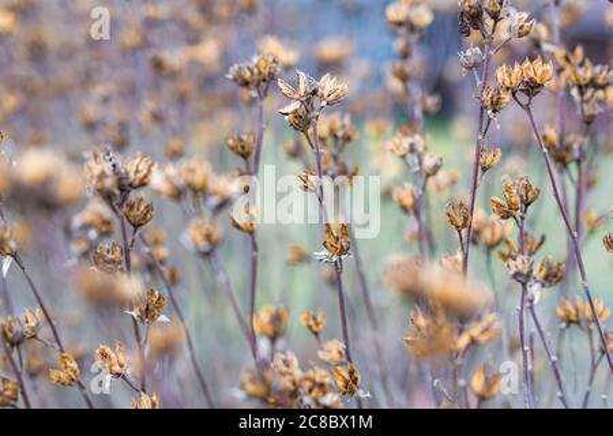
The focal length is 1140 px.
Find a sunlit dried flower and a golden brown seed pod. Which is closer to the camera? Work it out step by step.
Sunlit dried flower: at (150, 308), depth ~ 38.5 cm
Golden brown seed pod: at (271, 322), depth ~ 43.0 cm
Comparison: 38.5 < 43.0
Closer to the camera: sunlit dried flower
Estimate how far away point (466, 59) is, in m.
0.39
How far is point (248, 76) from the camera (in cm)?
43.1
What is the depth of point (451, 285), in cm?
33.1
